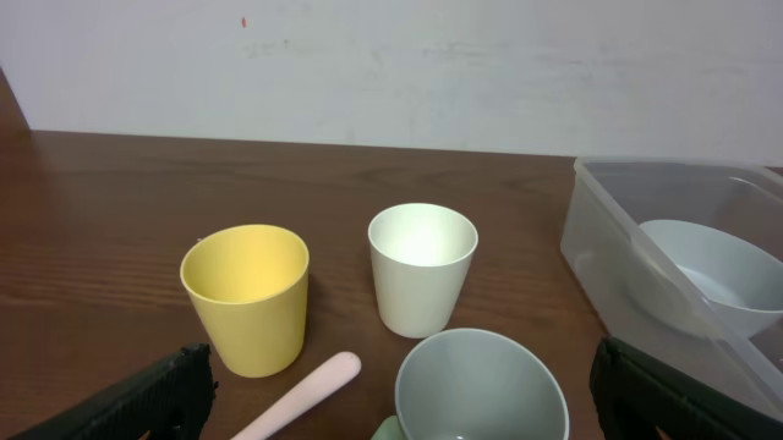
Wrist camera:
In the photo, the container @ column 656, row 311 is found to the right of the gripper.
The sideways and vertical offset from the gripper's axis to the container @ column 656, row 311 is 6.7 inches to the right and 3.6 inches down.
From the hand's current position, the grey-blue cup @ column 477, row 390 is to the right.
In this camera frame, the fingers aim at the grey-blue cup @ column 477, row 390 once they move down.
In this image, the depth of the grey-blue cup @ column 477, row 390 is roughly 8.6 inches.
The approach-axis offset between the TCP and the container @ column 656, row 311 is 5.2 inches.
